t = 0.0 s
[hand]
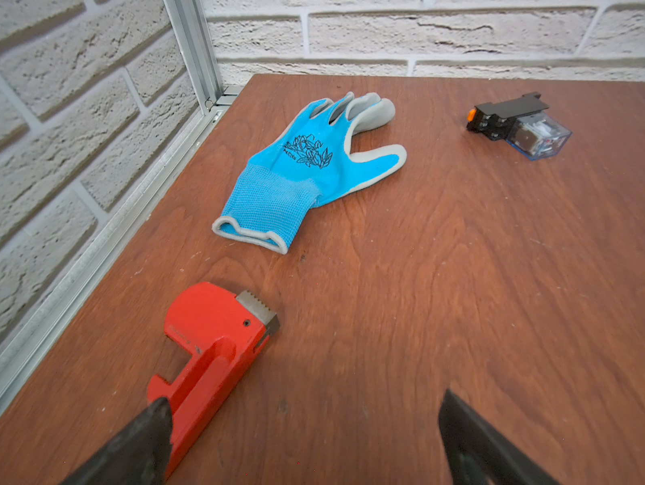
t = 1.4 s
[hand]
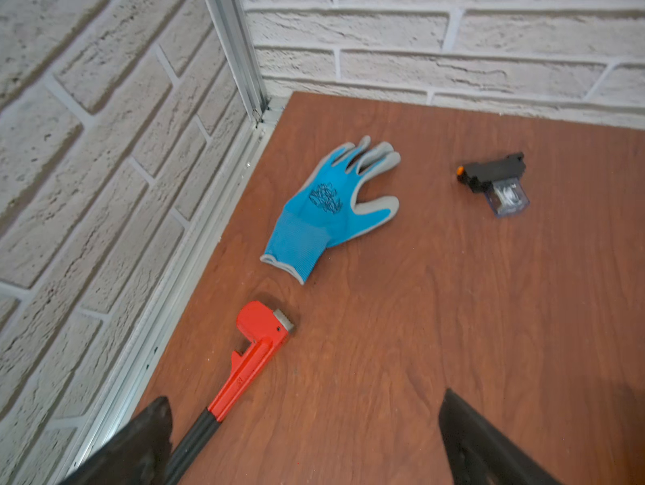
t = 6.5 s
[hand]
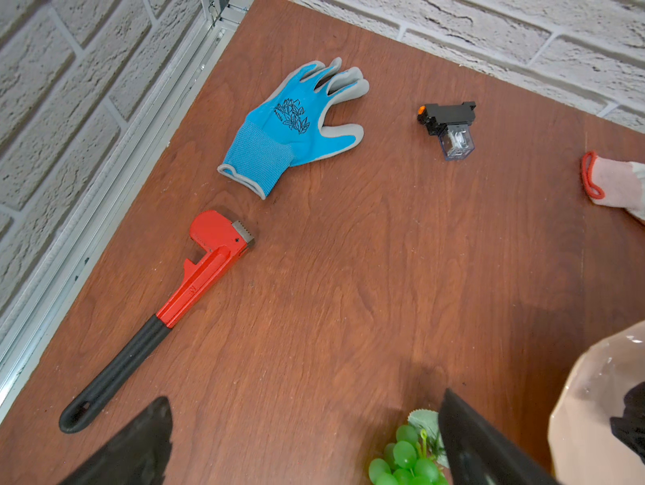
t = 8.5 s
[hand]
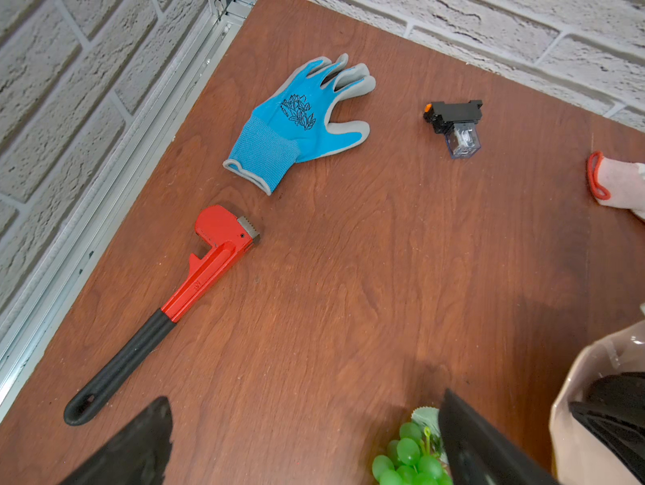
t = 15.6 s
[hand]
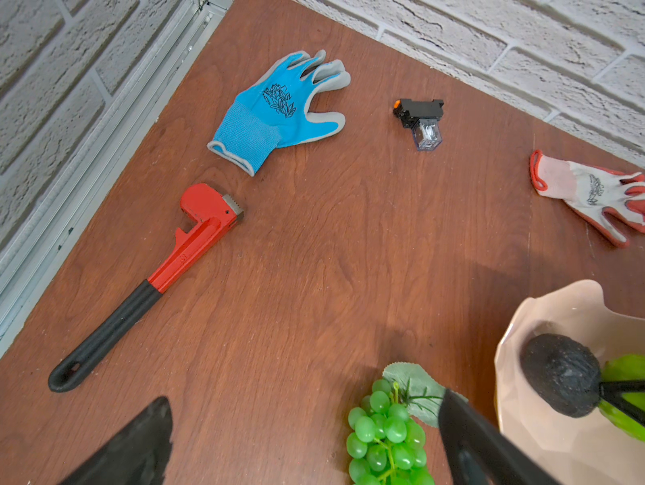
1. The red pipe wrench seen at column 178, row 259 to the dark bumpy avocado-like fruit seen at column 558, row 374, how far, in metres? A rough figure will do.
They're about 0.40 m apart.
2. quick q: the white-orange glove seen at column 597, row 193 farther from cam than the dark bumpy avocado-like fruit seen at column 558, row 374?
yes
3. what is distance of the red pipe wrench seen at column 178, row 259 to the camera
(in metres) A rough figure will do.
It's about 0.27 m away.
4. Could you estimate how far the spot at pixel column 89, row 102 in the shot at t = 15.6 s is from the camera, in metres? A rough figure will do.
About 0.32 m from the camera.
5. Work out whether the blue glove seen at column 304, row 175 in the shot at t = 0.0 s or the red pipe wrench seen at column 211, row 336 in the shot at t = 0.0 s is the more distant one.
The blue glove is further away.
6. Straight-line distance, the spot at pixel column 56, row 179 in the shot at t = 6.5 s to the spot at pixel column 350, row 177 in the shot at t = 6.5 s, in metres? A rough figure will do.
The distance is about 0.33 m.
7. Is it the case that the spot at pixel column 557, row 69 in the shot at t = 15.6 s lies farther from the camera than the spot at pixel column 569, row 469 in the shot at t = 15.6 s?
yes
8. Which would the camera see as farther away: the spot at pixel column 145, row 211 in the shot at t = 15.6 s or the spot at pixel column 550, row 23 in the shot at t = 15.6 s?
Farther: the spot at pixel column 550, row 23 in the shot at t = 15.6 s
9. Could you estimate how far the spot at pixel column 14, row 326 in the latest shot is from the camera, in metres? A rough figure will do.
It's about 0.24 m away.
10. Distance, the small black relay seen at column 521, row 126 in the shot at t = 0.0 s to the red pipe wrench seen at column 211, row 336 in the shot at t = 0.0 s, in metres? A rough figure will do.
0.31 m
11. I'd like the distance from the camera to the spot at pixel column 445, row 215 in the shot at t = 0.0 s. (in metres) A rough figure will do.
Roughly 0.22 m.
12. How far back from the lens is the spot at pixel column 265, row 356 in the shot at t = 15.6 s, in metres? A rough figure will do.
Looks like 0.27 m.
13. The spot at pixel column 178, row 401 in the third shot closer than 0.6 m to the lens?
yes
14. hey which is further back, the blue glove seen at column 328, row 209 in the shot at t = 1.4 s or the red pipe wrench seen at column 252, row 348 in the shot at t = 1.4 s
Farther: the blue glove
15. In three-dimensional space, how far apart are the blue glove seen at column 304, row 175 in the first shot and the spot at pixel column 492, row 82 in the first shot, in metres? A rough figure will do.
They're about 0.30 m apart.
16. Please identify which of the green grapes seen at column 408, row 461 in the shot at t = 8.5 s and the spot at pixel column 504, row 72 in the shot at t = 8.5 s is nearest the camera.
The green grapes seen at column 408, row 461 in the shot at t = 8.5 s is nearer.
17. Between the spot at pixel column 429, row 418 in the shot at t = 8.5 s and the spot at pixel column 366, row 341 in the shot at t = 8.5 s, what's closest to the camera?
The spot at pixel column 429, row 418 in the shot at t = 8.5 s, by the look of it.
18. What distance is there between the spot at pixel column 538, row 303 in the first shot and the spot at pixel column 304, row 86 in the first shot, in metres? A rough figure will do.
It's about 0.36 m.
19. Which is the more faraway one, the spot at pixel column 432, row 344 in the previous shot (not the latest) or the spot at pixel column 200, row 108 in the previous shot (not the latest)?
The spot at pixel column 200, row 108 in the previous shot (not the latest) is farther.
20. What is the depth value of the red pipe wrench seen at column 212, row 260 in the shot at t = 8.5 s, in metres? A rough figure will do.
About 0.27 m.
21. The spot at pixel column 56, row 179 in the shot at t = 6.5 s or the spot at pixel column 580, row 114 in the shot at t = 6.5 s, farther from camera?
My answer is the spot at pixel column 580, row 114 in the shot at t = 6.5 s.
